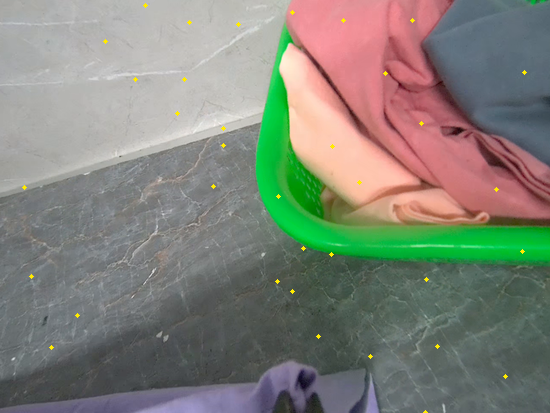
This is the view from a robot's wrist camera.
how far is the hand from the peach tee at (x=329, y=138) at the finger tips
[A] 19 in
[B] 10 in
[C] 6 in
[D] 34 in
[C]
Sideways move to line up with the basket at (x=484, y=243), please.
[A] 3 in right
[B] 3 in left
[A]
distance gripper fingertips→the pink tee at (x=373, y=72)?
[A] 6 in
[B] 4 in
[A]
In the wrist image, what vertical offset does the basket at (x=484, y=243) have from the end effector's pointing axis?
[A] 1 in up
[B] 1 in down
[A]
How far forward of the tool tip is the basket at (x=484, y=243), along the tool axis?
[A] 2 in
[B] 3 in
[A]
